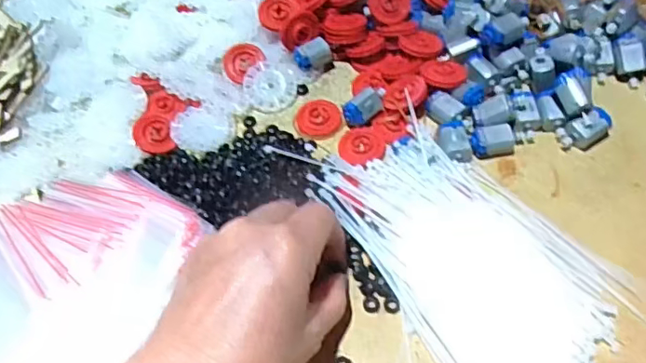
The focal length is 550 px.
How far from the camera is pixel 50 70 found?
1.344 feet

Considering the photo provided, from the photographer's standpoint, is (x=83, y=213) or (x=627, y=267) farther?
(x=83, y=213)

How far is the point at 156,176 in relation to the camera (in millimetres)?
369

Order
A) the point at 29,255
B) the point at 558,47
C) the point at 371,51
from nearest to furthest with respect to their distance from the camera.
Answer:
1. the point at 29,255
2. the point at 558,47
3. the point at 371,51

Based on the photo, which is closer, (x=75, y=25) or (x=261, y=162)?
(x=261, y=162)

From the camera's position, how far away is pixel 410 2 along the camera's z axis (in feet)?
1.398

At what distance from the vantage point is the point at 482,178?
361 millimetres

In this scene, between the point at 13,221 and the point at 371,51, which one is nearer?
the point at 13,221

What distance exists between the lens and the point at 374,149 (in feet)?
1.245

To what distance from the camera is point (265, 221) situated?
0.269m

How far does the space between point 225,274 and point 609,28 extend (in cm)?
33.3

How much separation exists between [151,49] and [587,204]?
333 millimetres

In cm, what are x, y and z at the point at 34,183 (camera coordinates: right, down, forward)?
(-20.1, 0.2, 38.1)

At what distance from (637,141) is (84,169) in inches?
14.97

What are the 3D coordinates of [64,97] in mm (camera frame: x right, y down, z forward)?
(-192, -63, 407)

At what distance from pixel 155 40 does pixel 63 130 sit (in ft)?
0.323

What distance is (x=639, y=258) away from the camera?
32.3 centimetres

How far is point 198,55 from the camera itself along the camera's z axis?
424mm

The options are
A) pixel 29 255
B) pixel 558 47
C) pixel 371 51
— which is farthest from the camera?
pixel 371 51

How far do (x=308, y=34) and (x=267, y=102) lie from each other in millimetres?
62

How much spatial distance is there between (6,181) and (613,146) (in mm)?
419

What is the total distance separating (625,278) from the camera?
0.315 meters

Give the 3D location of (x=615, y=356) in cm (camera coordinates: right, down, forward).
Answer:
(15.5, 9.2, 29.0)
